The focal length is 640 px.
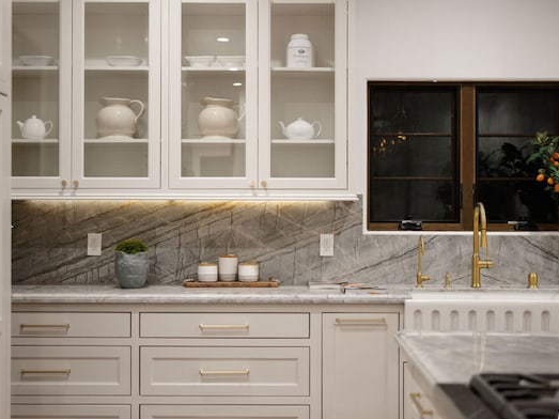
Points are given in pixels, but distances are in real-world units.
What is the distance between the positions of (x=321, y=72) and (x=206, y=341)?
1.43 m

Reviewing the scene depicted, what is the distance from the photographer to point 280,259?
3.48m

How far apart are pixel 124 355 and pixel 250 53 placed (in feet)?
5.11

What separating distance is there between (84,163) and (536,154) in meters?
2.30

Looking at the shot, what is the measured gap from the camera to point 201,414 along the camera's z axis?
2891mm

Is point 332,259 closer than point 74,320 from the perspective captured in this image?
No

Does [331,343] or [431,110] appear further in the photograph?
[431,110]

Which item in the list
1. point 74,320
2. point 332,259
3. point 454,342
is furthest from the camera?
point 332,259

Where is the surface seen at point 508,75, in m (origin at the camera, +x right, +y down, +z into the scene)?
(1.24, -0.73, 3.51)

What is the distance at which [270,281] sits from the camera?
10.8 ft

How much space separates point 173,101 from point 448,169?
155 centimetres

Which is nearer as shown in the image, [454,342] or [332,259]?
[454,342]

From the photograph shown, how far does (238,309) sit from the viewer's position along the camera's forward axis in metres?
2.91

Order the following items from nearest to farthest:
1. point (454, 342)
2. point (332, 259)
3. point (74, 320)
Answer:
point (454, 342), point (74, 320), point (332, 259)

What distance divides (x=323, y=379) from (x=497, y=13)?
2164 millimetres

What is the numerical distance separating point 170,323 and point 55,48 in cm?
147

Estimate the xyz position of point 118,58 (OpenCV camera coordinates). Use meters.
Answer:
(-0.80, -0.75, 3.18)

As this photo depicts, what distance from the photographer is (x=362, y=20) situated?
3.50m

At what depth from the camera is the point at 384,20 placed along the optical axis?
138 inches

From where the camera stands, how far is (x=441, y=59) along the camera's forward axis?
350 centimetres

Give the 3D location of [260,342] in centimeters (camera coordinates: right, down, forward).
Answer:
(-9, 60, 291)

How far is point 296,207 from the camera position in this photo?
348 cm

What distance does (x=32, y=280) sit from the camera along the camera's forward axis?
3432mm
